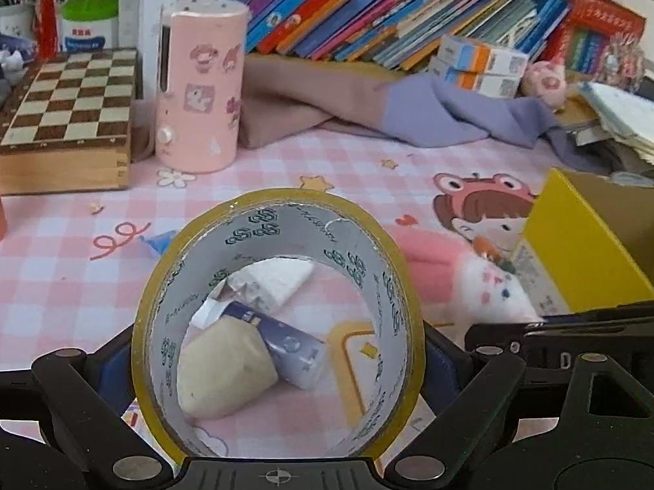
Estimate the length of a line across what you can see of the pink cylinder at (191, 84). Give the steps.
True size ≈ 8.0 cm
Edges: (159, 82), (242, 88)
Size in the image = √((242 - 159)² + (88 - 82)²) = 83 px
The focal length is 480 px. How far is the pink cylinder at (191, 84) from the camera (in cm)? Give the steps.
Distance from the camera = focal length · true size / size in the image = 480 · 8.0 / 83 = 46.3 cm
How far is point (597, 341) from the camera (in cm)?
12.3
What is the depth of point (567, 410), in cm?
6.7
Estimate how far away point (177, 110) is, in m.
0.44
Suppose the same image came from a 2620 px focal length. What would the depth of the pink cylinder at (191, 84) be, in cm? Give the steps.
Distance from the camera = focal length · true size / size in the image = 2620 · 8.0 / 83 = 252.5 cm
